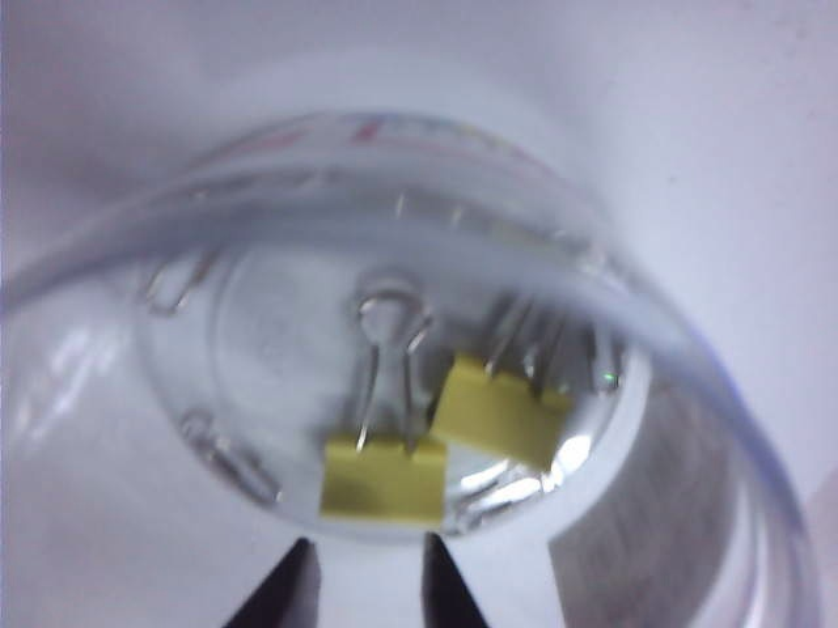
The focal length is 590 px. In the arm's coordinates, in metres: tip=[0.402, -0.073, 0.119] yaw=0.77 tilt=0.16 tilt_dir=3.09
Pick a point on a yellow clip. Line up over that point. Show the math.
Yellow clip: pixel (487, 412)
Spot straight below the gripper: (399, 452)
Gap right in the picture ≈ 0.017 m
Gap up in the picture ≈ 0.012 m
Picture right, in the arm's axes = (cos(yaw), sin(yaw)) = (cos(0.77), sin(0.77)) = (0.718, 0.696)
Picture up, in the arm's axes = (-sin(yaw), cos(yaw)) = (-0.696, 0.718)
Move = gap right × picture right + gap up × picture up = 0.017 × (0.718, 0.696) + 0.012 × (-0.696, 0.718) = (0.004, 0.020) m
New position = tip + move = (0.402, -0.073) + (0.004, 0.020) = (0.406, -0.053) m
Length of the move = √(0.004² + 0.020²) = 0.02040 m
Lined up before the move (within 0.02 m)? 0.02040 ≥ 0.02, so no
